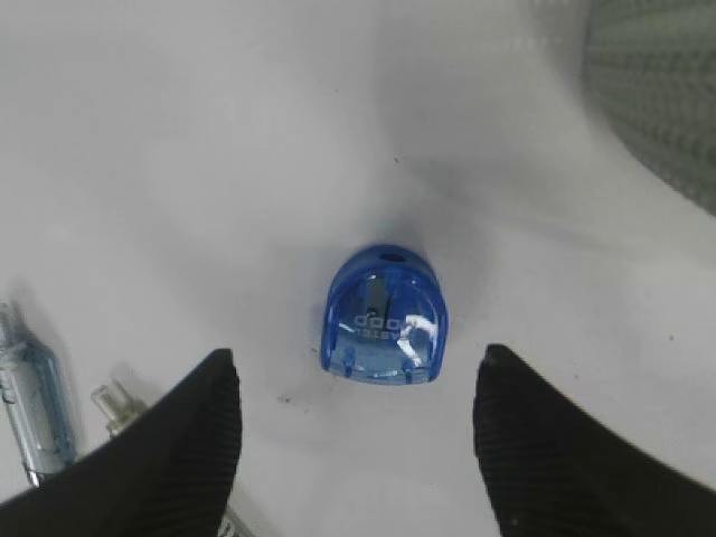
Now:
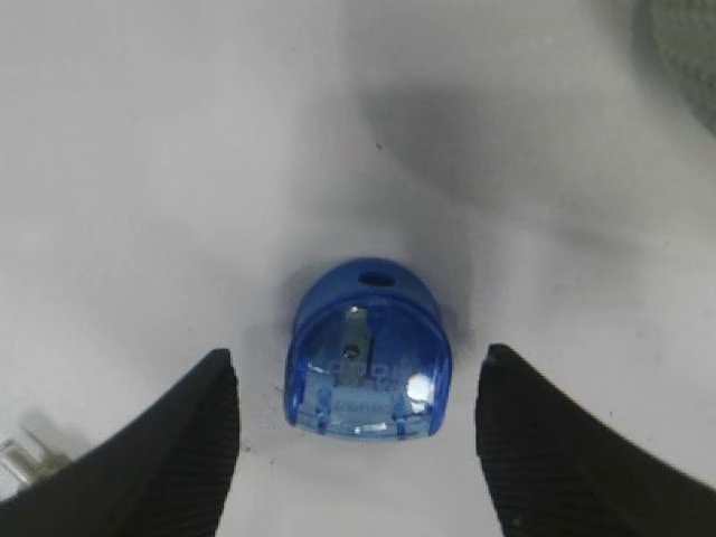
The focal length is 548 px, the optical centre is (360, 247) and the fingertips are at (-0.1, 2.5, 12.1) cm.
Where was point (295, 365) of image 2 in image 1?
[330, 320]
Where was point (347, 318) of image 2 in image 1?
[369, 283]
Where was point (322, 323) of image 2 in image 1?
[351, 288]
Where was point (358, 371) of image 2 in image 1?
[377, 325]
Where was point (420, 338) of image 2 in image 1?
[423, 300]
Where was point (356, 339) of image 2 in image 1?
[376, 300]
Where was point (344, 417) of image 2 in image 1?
[365, 364]
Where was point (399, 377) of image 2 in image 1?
[408, 331]
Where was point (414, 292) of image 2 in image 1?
[419, 266]
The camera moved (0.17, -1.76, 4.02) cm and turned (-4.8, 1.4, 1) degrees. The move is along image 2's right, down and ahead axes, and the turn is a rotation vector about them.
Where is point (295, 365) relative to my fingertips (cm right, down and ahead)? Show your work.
Same point in image 1: (330, 320)
Lens distortion: small
Without the rotation = (330, 320) rotated by (4.8, -1.4, -1) degrees = (318, 274)
Shift in y = 274 - 365 = -91 px
Pixels from centre = 274 - 247 = 27 px
Depth = (focal length * move down - pixels from centre * move ahead) / shift = (548 * (-1.76) - 27 * 4.02) / (-91) = (-964.48 - 108.54) / (-91) = -1073.02 / (-91) = 11.8 cm
Right of the camera = (x - centre x) * depth / focal length = (295 - 360) * 11.8 / 548 = -1.4 cm
Down from the camera = (y - centre y) * depth / focal length = (365 - 247) * 11.8 / 548 = 2.5 cm
Offset = (right, down, depth) - fingertips = (-1.4, 2.5, 11.8) - (-0.1, 2.5, 12.1) = (-1.3, 0.0, -0.3) cm
Between the fingers? yes
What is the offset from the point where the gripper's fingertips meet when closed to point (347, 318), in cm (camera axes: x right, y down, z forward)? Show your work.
Same point in image 1: (369, 283)
Lens distortion: small
Without the rotation = (369, 283) rotated by (4.8, -1.4, -1) degrees = (356, 237)
Shift in y = 237 - 318 = -81 px
Pixels from centre = 237 - 247 = -10 px
Depth = (focal length * move down - pixels from centre * move ahead) / shift = (548 * (-1.76) - (-10) * 4.02) / (-81) = (-964.48 - (-40.2)) / (-81) = -924.28 / (-81) = 11.4 cm
Right of the camera = (x - centre x) * depth / focal length = (347 - 360) * 11.4 / 548 = -0.3 cm
Down from the camera = (y - centre y) * depth / focal length = (318 - 247) * 11.4 / 548 = 1.5 cm
Offset = (right, down, depth) - fingertips = (-0.3, 1.5, 11.4) - (-0.1, 2.5, 12.1) = (-0.2, -1.0, -0.7) cm
Between the fingers? maybe
